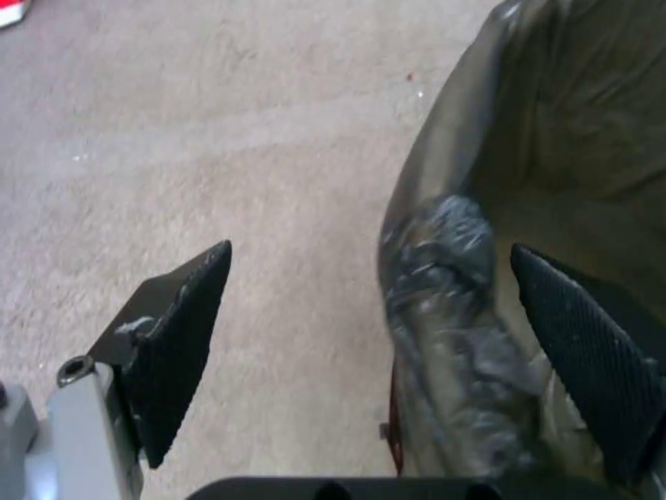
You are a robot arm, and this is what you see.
deeper of the point at (x=223, y=453) and the point at (x=92, y=246) = point at (x=92, y=246)
depth reading for the point at (x=189, y=53) (centimetres) = 47.5
the point at (x=345, y=394) distance to camera (centimetres) = 31.3
the point at (x=362, y=205) observed depth (centimetres) = 39.9
camera-to-point at (x=343, y=212) distance (centimetres) = 39.5
depth to the point at (x=312, y=142) (centimetres) = 42.5
